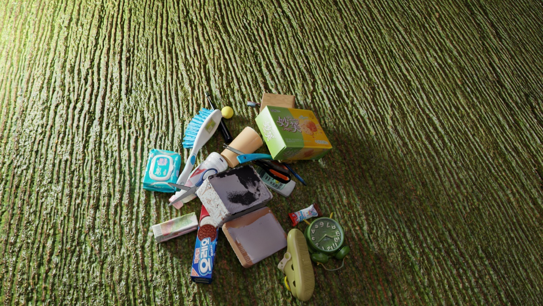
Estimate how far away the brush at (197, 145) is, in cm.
118.1
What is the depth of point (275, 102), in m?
1.311
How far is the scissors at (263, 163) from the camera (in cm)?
115.8
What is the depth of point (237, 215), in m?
1.035
